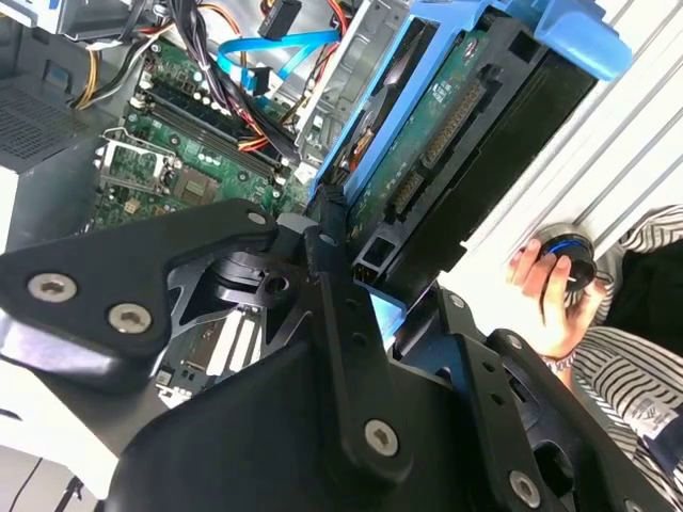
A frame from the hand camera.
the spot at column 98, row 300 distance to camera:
6.6 cm
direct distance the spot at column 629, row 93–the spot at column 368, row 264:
42.2 cm
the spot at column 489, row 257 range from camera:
50.2 cm
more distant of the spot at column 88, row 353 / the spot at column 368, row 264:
The spot at column 368, row 264
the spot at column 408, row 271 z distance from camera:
12.1 cm
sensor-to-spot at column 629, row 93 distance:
40.4 cm
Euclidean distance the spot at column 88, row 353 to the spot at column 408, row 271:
8.3 cm
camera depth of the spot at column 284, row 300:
10.9 cm
